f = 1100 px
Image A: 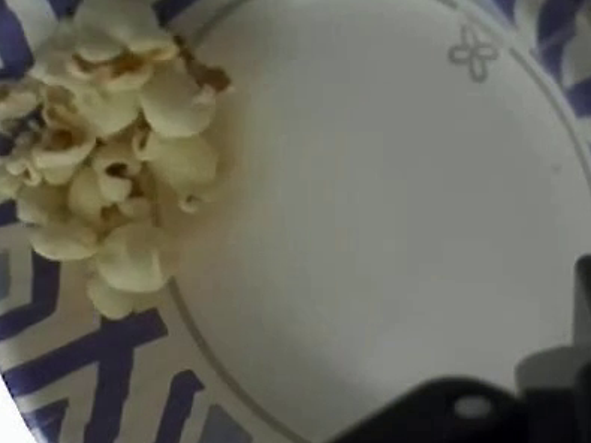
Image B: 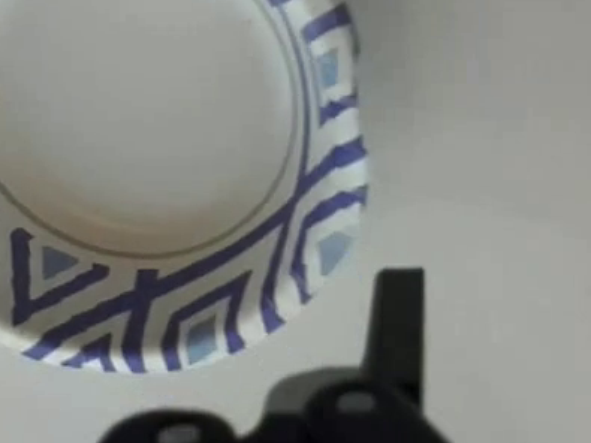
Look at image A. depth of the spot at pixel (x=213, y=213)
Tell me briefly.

The spot at pixel (x=213, y=213) sits 22.3 cm from the camera.

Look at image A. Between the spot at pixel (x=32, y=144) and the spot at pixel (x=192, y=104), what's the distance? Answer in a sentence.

The estimated distance from the spot at pixel (x=192, y=104) to the spot at pixel (x=32, y=144) is 3.2 cm.

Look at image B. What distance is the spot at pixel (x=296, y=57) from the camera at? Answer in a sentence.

In camera coordinates, the spot at pixel (x=296, y=57) has a depth of 29.8 cm.

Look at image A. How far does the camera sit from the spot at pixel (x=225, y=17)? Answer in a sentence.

The range from the camera to the spot at pixel (x=225, y=17) is 20.0 cm.

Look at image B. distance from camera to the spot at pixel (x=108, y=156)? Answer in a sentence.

Measured from the camera, the spot at pixel (x=108, y=156) is 34.1 cm away.

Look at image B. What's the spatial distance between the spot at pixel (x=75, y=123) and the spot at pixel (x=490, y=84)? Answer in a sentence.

The real-world distance between the spot at pixel (x=75, y=123) and the spot at pixel (x=490, y=84) is approximately 12.4 cm.

